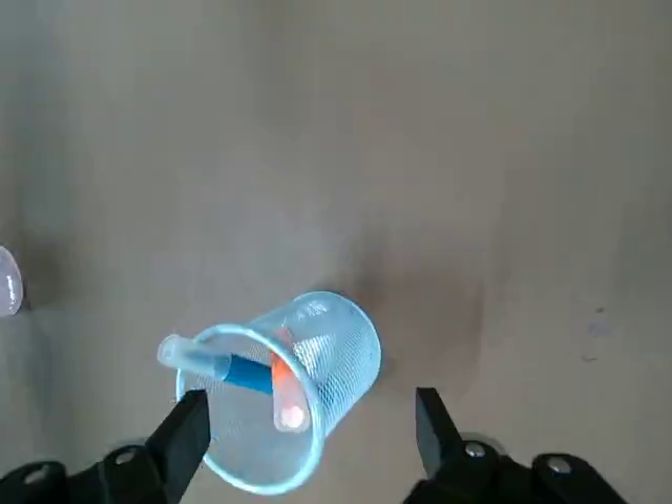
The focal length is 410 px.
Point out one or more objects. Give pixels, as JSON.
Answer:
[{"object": "light-blue mesh cup", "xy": [352, 352]}]

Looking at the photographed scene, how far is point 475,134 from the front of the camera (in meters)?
0.227

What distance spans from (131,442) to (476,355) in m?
0.340

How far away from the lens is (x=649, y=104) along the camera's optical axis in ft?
0.634

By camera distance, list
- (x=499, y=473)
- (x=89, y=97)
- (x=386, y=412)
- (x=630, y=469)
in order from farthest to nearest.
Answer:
(x=89, y=97) → (x=386, y=412) → (x=630, y=469) → (x=499, y=473)

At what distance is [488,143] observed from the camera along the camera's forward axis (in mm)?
225

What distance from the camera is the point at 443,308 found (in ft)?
0.812

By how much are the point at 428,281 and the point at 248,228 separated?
0.447 feet

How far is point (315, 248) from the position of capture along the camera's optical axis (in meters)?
0.278

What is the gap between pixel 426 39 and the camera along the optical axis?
231mm

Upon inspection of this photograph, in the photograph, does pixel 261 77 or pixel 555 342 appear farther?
pixel 261 77

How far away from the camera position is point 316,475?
0.304 metres

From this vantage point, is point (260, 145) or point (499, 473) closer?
point (499, 473)

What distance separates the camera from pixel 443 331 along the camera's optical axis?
0.818 ft

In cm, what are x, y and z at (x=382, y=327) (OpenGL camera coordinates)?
(3.0, -4.8, -26.6)

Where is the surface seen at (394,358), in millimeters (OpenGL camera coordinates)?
(37, -68, -265)

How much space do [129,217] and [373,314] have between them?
0.757 feet

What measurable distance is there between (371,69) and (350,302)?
5.73 inches
